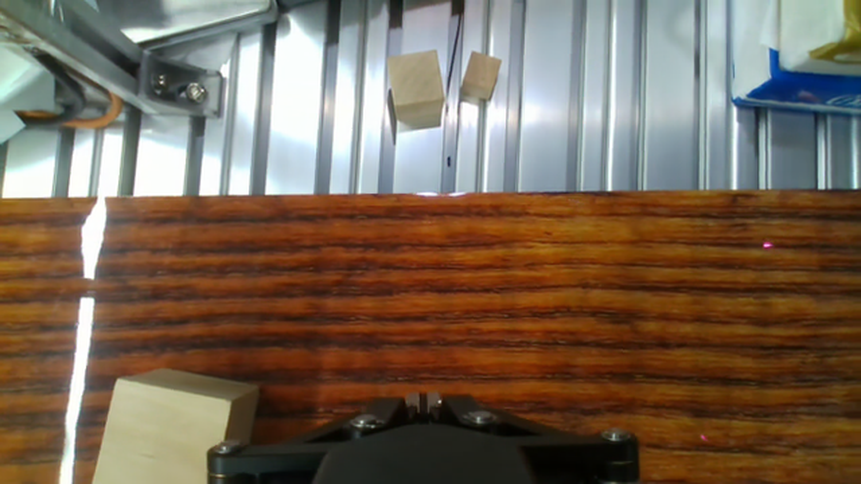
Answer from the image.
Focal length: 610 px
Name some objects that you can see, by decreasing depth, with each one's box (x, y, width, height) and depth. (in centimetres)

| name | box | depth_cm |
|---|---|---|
| wooden block | [461, 51, 41, 50] | 37.4 |
| blue and white package | [732, 0, 129, 114] | 36.6 |
| wooden block | [387, 51, 58, 78] | 36.2 |
| wooden block | [93, 370, 165, 114] | 31.0 |

